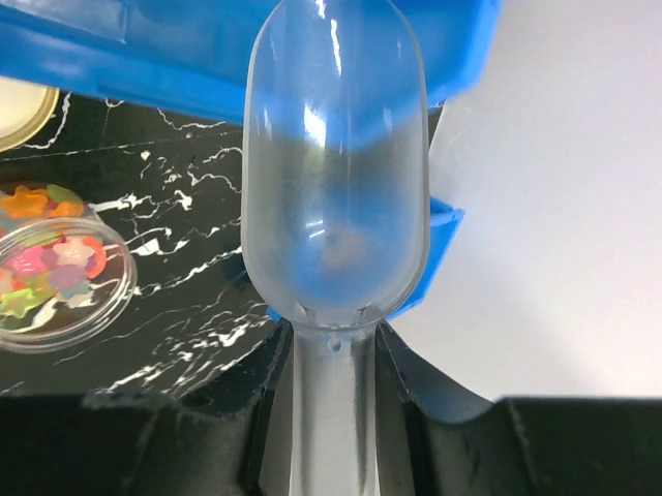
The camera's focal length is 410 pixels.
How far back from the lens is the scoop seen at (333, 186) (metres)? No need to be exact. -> 0.13 metres
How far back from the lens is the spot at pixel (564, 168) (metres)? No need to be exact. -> 0.51 metres
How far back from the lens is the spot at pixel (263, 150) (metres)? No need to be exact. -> 0.13 metres
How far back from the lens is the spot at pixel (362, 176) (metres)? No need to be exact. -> 0.13 metres
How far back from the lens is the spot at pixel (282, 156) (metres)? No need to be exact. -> 0.13 metres
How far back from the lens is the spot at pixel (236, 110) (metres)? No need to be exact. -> 0.16 metres
